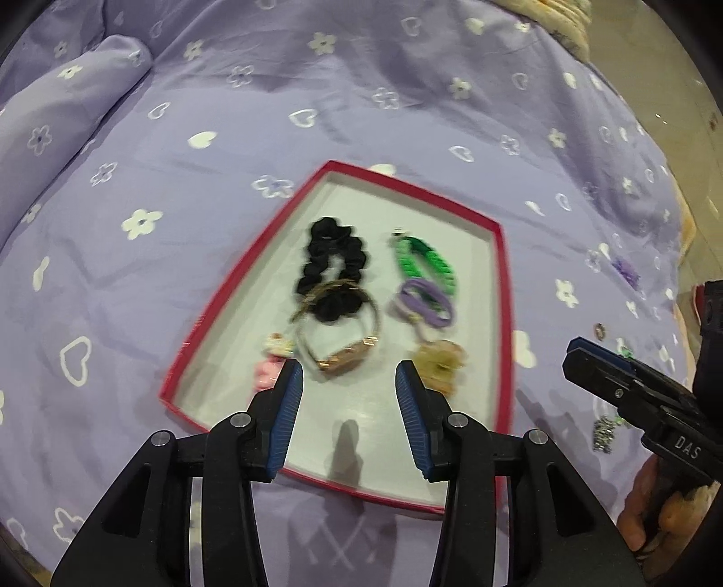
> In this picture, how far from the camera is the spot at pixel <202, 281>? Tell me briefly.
The camera is 198 mm from the spot at pixel <202, 281>.
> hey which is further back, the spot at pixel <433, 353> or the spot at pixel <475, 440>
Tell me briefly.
The spot at pixel <433, 353> is further.
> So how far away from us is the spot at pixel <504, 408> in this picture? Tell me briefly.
About 164 mm from the camera.
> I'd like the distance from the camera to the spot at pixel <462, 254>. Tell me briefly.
I'd say 274 mm.
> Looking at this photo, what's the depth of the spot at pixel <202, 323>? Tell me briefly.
The camera is 160 mm from the spot at pixel <202, 323>.
